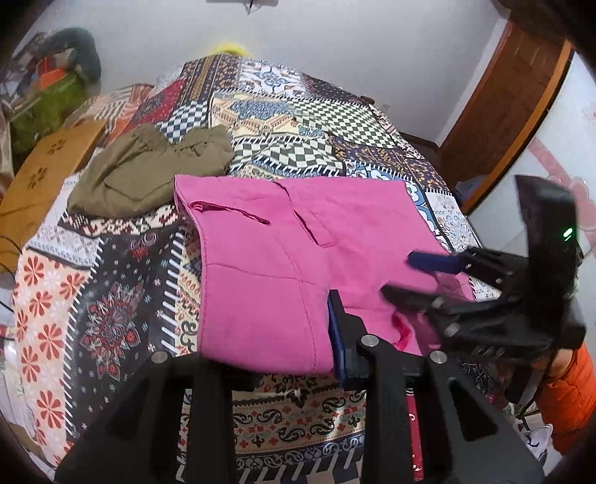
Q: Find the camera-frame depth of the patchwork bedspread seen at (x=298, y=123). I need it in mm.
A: 393 mm
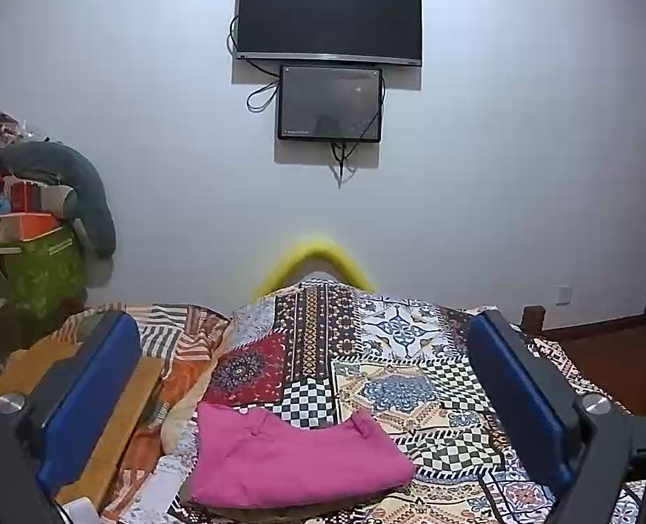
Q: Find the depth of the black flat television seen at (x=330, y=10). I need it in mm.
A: 1407 mm
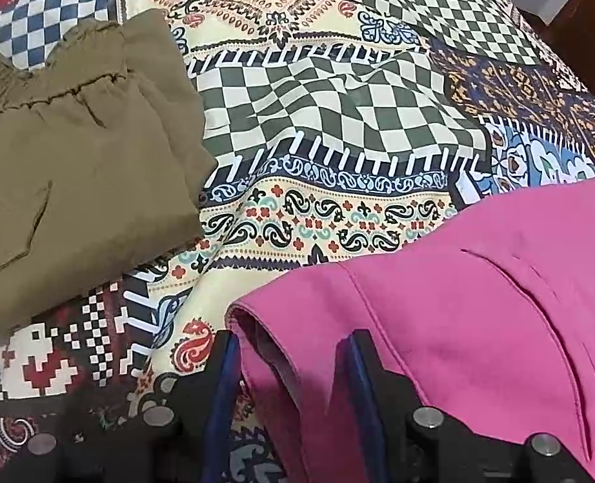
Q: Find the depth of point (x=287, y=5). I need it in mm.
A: 235 mm
